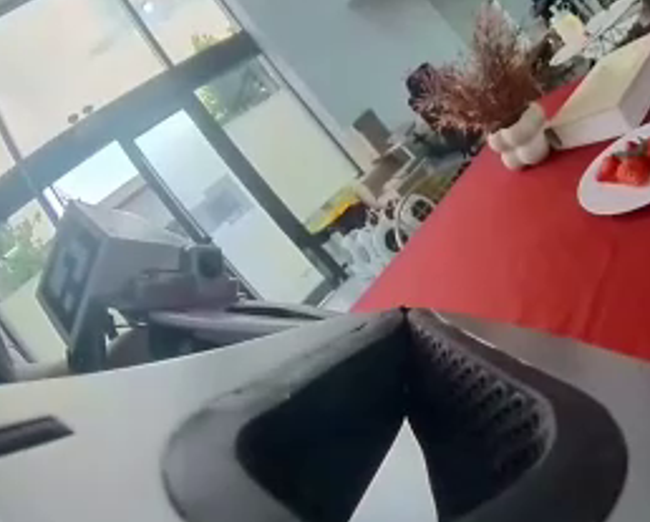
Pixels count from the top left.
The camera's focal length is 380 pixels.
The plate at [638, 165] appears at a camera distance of 0.3 m.
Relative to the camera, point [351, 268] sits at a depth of 3.5 m.
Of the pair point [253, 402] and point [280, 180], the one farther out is point [280, 180].
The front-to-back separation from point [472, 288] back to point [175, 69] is 3.0 m.
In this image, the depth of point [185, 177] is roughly 3.5 m.
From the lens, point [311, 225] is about 3.8 m away.
